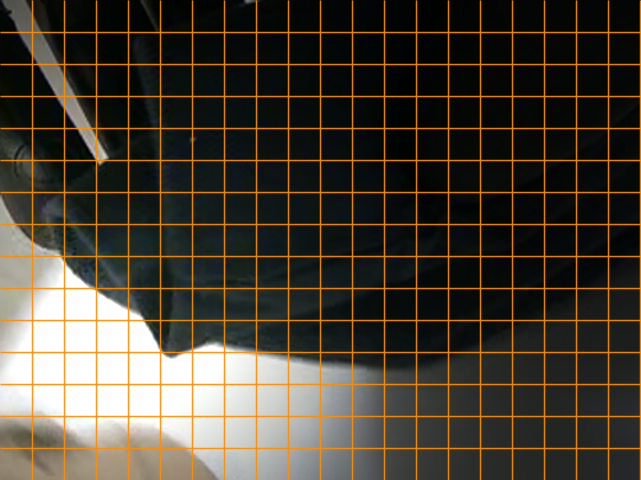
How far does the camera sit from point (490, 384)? Roughly 0.25 m.
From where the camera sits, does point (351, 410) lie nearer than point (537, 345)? no
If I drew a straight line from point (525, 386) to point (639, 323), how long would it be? My estimate is 0.04 m.
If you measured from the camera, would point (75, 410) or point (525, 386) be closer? Point (525, 386) is in front.
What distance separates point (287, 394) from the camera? About 0.32 m.
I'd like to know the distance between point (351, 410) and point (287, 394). ~0.04 m
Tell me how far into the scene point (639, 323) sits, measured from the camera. About 0.23 m from the camera.
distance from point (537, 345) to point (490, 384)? Looks like 0.02 m.
